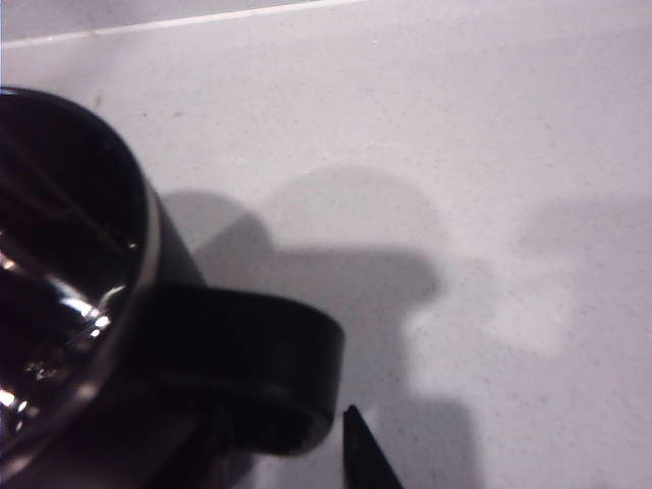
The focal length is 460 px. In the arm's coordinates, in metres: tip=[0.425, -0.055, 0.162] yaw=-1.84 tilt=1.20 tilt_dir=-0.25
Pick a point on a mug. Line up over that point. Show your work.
Mug: at (144, 374)
Spot straight below the gripper: (288, 423)
Error right in the image ≈ -0.022 m
Error up in the image ≈ 0.001 m
Image right, in the arm's axes = (cos(yaw), sin(yaw)) = (cos(-1.84), sin(-1.84)) = (-0.266, -0.964)
Image up, in the arm's axes = (-sin(yaw), cos(yaw)) = (0.964, -0.266)
Move = error right * image right + error up * image up = -0.022 * (-0.266, -0.964) + 0.001 * (0.964, -0.266) = (0.007, 0.021) m
Target = tip + move = (0.425, -0.055) + (0.007, 0.021) = (0.432, -0.034) m
Distance to move = sqrt(0.007^2 + 0.021^2) = 0.022 m
Lined up before moving (within 0.02 m)? 0.022 >= 0.02, so no
